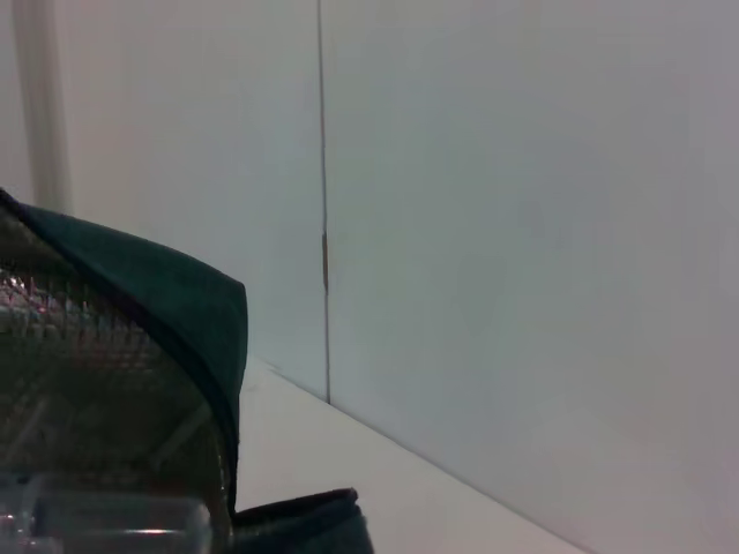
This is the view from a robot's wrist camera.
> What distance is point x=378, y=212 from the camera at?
49.4 centimeters
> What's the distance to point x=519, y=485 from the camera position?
44.3 centimeters
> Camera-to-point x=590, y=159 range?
34.4 centimeters
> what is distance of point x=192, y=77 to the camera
68.0 centimeters
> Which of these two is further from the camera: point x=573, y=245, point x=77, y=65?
point x=77, y=65
